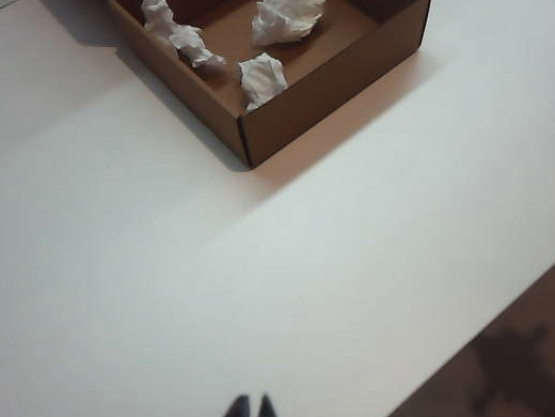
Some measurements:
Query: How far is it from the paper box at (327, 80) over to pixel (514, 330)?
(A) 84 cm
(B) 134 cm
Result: A
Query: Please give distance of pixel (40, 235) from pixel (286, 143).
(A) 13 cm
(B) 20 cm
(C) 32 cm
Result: B
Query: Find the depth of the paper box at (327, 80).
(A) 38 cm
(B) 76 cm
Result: A
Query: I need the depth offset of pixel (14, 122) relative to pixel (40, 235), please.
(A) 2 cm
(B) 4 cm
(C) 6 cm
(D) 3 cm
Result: C
